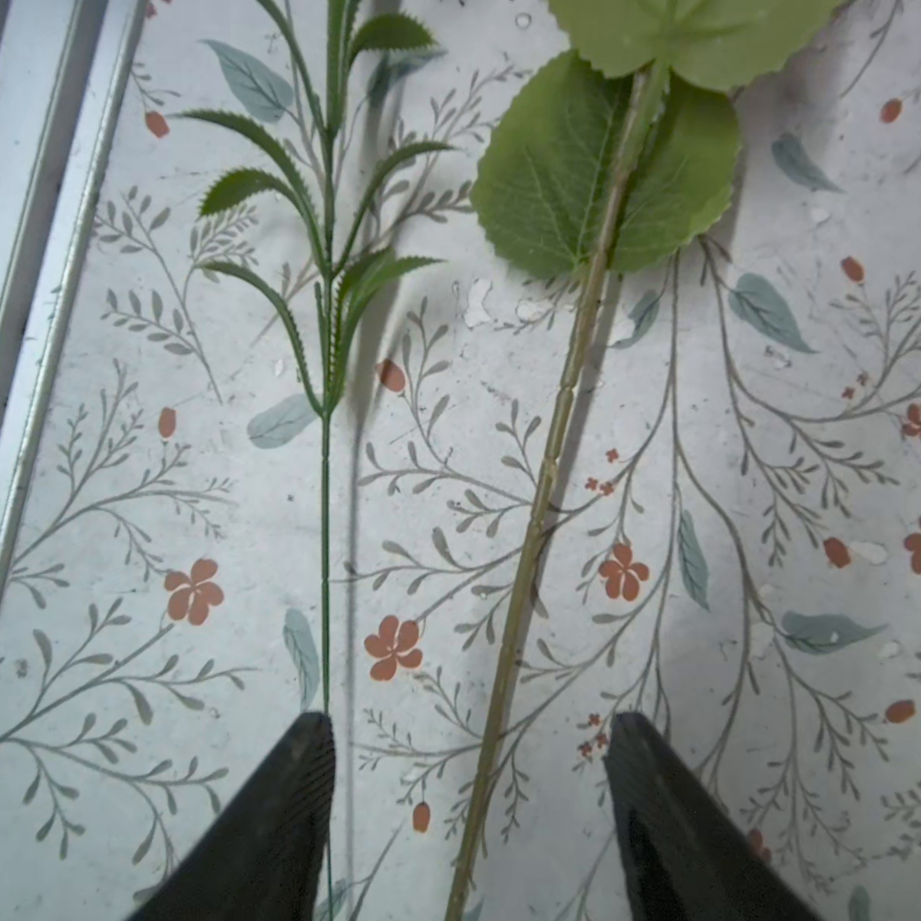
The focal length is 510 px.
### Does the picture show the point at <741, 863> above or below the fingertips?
Below.

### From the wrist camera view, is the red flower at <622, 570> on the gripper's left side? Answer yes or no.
No.

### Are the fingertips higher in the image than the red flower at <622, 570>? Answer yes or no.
No.

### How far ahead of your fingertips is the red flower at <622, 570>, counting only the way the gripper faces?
Approx. 0.066 m.

